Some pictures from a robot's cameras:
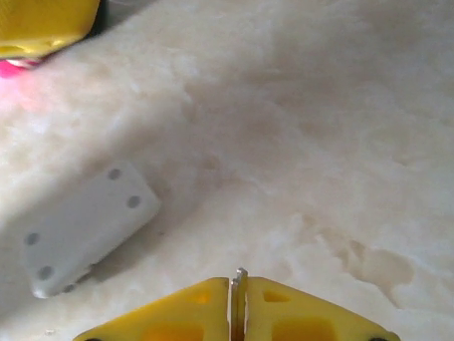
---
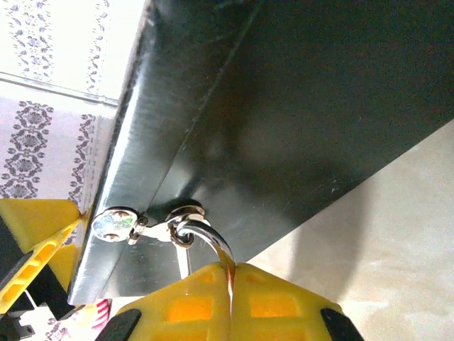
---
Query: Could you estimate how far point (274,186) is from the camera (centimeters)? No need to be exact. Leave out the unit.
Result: 10
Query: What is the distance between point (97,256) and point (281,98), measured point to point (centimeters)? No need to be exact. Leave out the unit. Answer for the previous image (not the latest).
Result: 19
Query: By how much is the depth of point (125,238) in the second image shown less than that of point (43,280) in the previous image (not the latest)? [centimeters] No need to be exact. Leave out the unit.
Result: 19
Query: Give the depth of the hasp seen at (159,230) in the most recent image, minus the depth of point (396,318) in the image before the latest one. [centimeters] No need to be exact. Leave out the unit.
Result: -12
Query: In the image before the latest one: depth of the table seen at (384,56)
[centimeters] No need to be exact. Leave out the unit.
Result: 32
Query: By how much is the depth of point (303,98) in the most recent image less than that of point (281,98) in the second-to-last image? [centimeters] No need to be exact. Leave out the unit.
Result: 27
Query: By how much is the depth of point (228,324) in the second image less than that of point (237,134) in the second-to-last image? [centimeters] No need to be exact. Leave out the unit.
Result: 27
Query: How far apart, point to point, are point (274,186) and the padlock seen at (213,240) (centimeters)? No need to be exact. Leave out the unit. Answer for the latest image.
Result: 3
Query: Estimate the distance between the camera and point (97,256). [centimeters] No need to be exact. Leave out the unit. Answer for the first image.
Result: 29
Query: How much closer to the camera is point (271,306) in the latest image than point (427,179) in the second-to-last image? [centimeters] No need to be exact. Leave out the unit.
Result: 19
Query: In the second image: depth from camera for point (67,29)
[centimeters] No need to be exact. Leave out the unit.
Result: 51
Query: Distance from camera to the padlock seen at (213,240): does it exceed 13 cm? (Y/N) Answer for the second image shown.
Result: N
